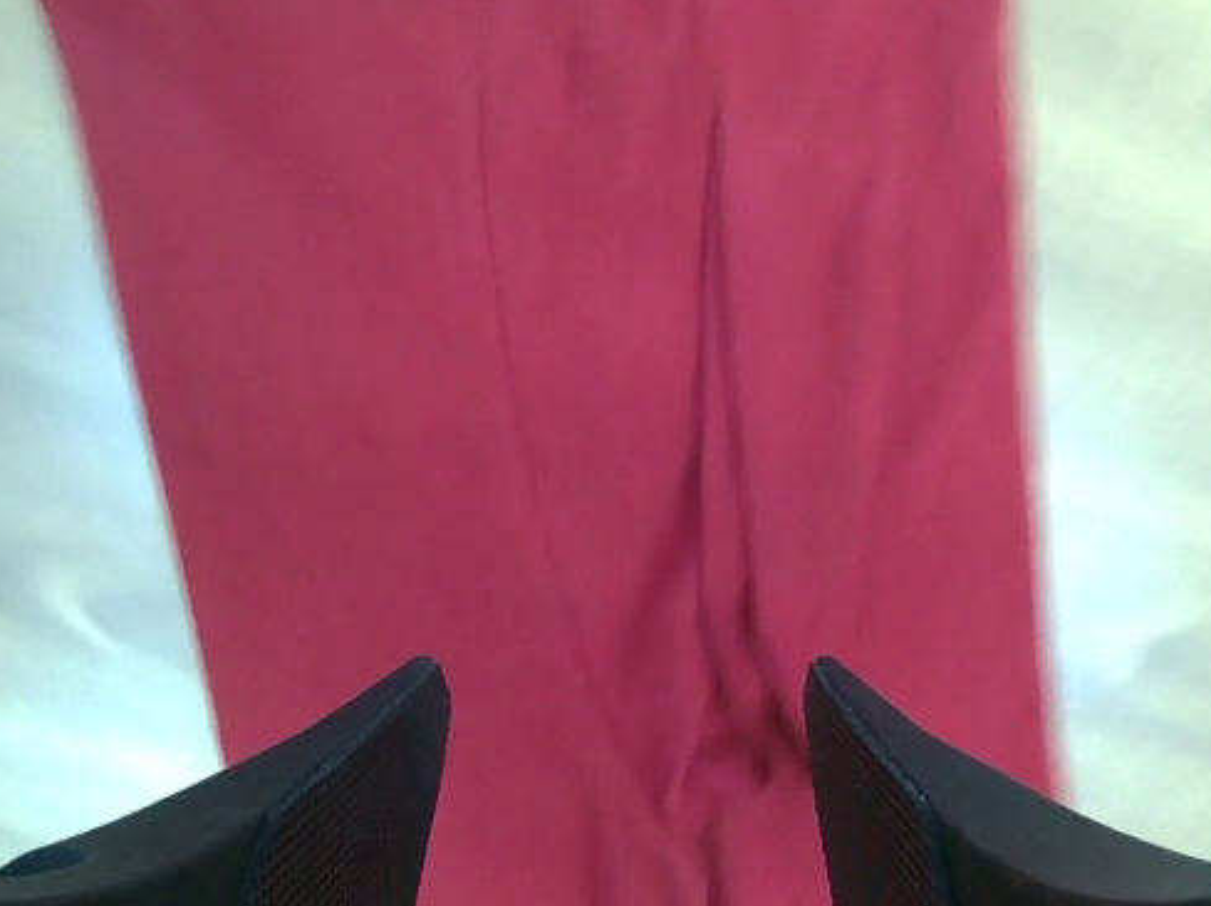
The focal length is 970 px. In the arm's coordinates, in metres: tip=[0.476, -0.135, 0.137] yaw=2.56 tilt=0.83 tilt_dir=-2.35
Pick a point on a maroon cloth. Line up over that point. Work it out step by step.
Maroon cloth: pixel (568, 290)
Going straight down, the gripper lands at: (548, 589)
Error right in the picture ≈ 0.005 m
Error up in the picture ≈ 0.079 m
Picture right, in the arm's axes = (cos(yaw), sin(yaw)) = (cos(2.56), sin(2.56)) = (-0.836, 0.549)
Picture up, in the arm's axes = (-sin(yaw), cos(yaw)) = (-0.549, -0.836)
Move = error right × picture right + error up × picture up = 0.005 × (-0.836, 0.549) + 0.079 × (-0.549, -0.836) = (-0.048, -0.063) m
Target = tip + move = (0.476, -0.135) + (-0.048, -0.063) = (0.428, -0.198) m
Distance to move = √((-0.048)² + (-0.063)²) = 0.079 m
Lined up already (within 0.02 m)? 0.079 ≥ 0.02, so no
